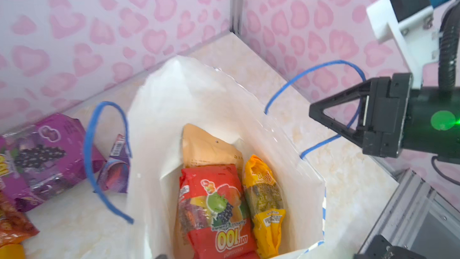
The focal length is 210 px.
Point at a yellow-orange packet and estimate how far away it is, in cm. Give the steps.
Position in the image: (263, 205)
Endpoints: (250, 209), (283, 202)
Span in the image = sqrt((283 - 250)**2 + (209 - 202)**2) = 34 px
True span ~ 6.0 cm
Distance = focal length * true span / span in the image = 210 * 6.0 / 34 = 37.1 cm
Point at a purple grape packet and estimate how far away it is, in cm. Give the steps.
Position in the image: (35, 155)
Endpoints: (24, 127), (58, 194)
Span in the image = sqrt((58 - 24)**2 + (194 - 127)**2) = 75 px
True span ~ 14.5 cm
Distance = focal length * true span / span in the image = 210 * 14.5 / 75 = 40.6 cm
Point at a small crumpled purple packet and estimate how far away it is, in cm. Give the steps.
Position in the image: (116, 165)
Endpoints: (111, 190), (118, 134)
Span in the image = sqrt((118 - 111)**2 + (190 - 134)**2) = 56 px
True span ~ 12.4 cm
Distance = focal length * true span / span in the image = 210 * 12.4 / 56 = 46.5 cm
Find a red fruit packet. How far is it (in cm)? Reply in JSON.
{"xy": [216, 215], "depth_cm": 36.6}
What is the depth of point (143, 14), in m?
0.541
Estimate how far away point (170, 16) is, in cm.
59.6
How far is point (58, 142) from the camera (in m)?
0.435
